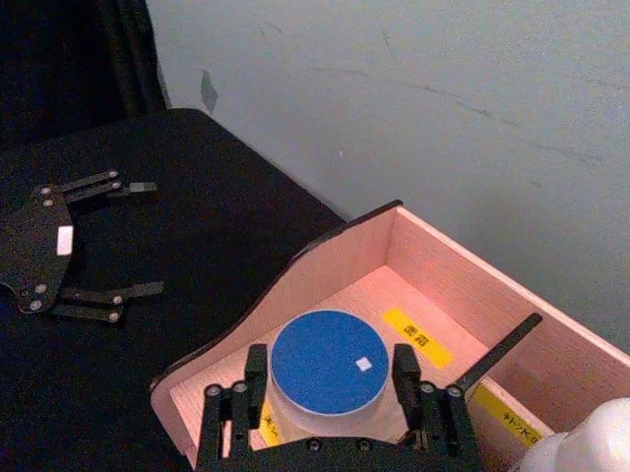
<question>Estimate the lid at 329,358's real width, not how big it looks in the image.
A: 0.046 metres B: 0.015 metres C: 0.009 metres D: 0.026 metres</question>
<answer>A</answer>
<question>What's the depth to the black divider at 497,349?
A: 0.185 metres B: 0.060 metres C: 0.106 metres</question>
<answer>A</answer>
<question>Distance of the lid at 329,358 from the lens?
A: 0.153 metres B: 0.311 metres C: 0.075 metres D: 0.037 metres</question>
<answer>A</answer>
<question>How far is the black divider at 497,349 located from the lid at 329,358?
A: 0.184 metres B: 0.089 metres</question>
<answer>B</answer>
